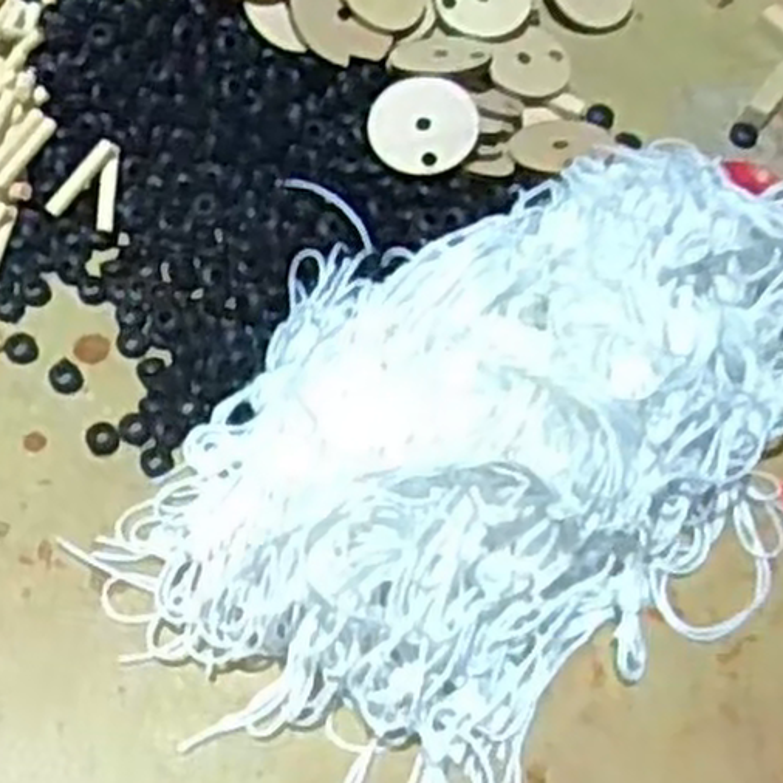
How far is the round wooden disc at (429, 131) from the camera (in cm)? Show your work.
Edges: (365, 126), (479, 126)
Physical size ≈ 3.7 cm
Size in pixels = 479 - 365 = 114 px
Focal length ≈ 1220 px
Distance from the camera = focal length · physical size / size in pixels = 1220 · 3.7 / 114 = 39.6 cm
